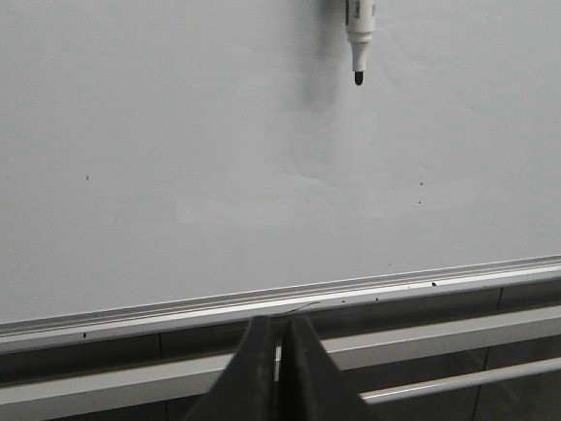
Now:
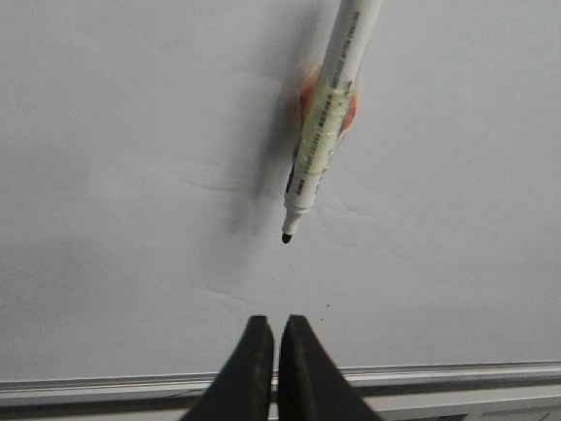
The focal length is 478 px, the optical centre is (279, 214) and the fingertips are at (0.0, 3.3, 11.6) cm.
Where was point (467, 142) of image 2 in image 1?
out of view
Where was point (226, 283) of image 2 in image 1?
[316, 166]
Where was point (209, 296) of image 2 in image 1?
[303, 184]
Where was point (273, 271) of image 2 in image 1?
[358, 144]
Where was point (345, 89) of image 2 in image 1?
out of view
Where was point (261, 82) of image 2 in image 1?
out of view
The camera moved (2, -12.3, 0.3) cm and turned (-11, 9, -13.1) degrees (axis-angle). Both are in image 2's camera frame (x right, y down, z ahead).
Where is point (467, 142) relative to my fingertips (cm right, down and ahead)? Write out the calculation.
In image 1: out of view, so can't triangulate
Depth ≈ 25.5 cm
Right of the camera = (x - centre x) × depth / focal length = (467 - 279) × 25.5 / 478 = 10.0 cm
Down from the camera = (y - centre y) × depth / focal length = (142 - 214) × 25.5 / 478 = -3.8 cm
From the fingertips = (right, down, depth) - fingertips = (10.0, -3.8, 25.5) - (0.0, 3.3, 11.6) = (10.0, -7.1, 13.9) cm
Is that point where the fingertips would close? no
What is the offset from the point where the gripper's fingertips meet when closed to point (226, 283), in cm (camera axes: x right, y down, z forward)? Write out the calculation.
In image 1: (316, 166)
Lens distortion: small
With the camera's turn undone = (316, 166) rotated by (11, -9, 13.1) degrees = (262, 73)
Parallax in y = 73 - 283 = -210 px
Pixels from centre = 73 - 214 = -141 px
Depth = (focal length × move down - pixels from centre × move ahead) / parallax = (478 × (-12.3) - (-141) × 0.3) / (-210) = (-5879.4 - (-42.3)) / (-210) = -5837.1 / (-210) = 27.8 cm
Right of the camera = (x - centre x) × depth / focal length = (226 - 279) × 27.8 / 478 = -3.1 cm
Down from the camera = (y - centre y) × depth / focal length = (283 - 214) × 27.8 / 478 = 4.0 cm
From the fingertips = (right, down, depth) - fingertips = (-3.1, 4.0, 27.8) - (0.0, 3.3, 11.6) = (-3.1, 0.7, 16.2) cm
Is that point where the fingertips would close? no
